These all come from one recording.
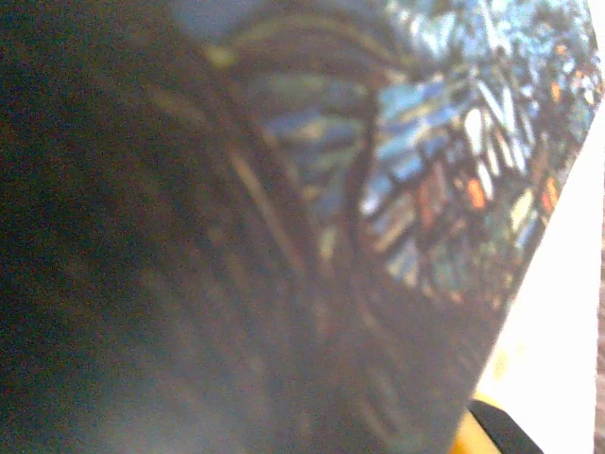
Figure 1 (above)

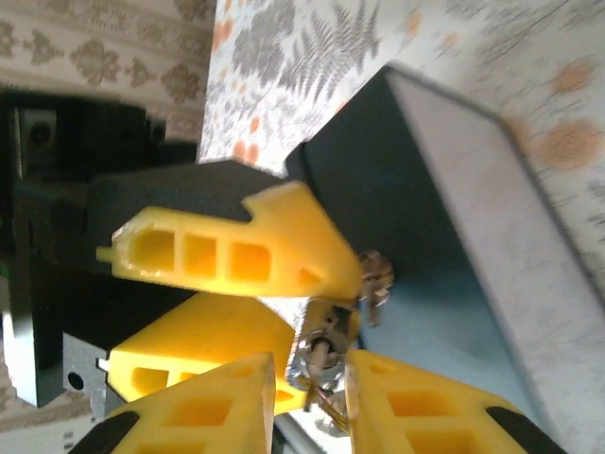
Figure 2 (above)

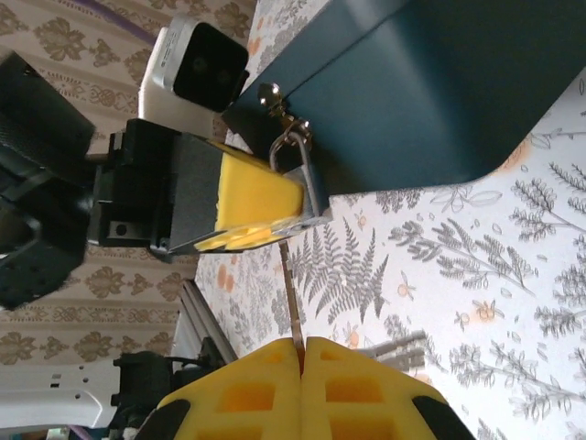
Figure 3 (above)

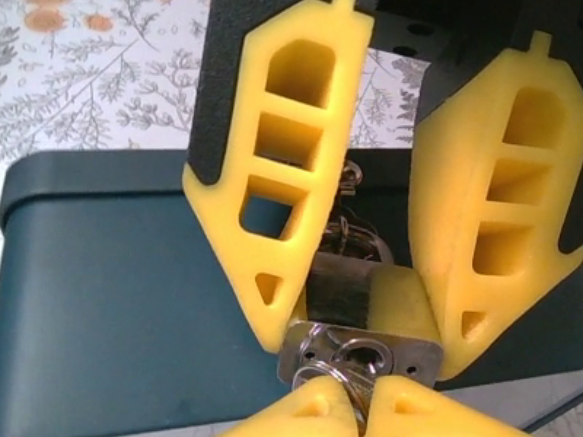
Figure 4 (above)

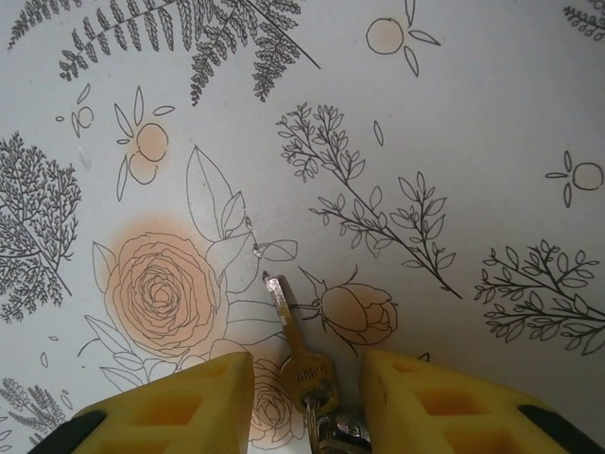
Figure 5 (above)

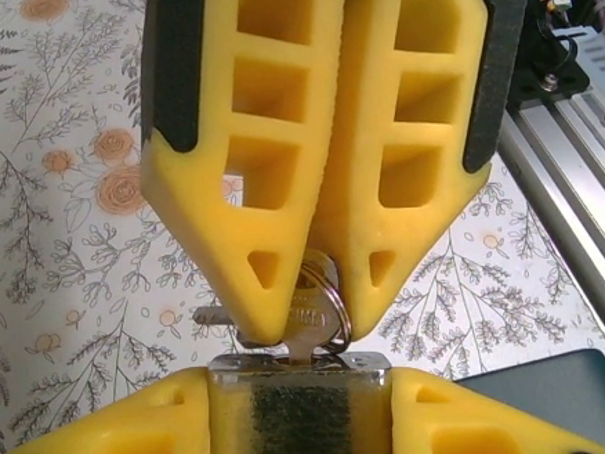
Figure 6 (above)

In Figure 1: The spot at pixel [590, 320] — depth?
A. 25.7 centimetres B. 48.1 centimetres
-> B
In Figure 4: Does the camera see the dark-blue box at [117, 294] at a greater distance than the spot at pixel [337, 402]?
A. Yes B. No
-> A
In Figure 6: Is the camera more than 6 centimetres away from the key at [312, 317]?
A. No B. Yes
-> B
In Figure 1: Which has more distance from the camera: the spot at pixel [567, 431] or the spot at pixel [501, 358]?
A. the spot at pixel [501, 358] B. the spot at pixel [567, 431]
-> B
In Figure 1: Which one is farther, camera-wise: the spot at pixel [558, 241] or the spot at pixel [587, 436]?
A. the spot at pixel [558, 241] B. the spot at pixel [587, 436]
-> B
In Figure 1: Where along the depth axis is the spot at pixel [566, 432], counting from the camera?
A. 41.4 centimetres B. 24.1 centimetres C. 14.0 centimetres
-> A
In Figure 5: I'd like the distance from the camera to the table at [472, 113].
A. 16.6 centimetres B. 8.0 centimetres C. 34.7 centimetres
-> B
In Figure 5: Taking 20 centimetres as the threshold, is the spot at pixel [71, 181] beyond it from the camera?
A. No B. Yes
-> A
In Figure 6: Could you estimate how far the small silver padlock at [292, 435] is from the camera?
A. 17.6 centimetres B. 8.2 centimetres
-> B
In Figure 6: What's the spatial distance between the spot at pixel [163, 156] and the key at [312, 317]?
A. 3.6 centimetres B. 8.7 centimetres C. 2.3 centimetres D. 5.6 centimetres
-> A
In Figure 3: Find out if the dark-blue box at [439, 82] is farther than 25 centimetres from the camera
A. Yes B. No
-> B
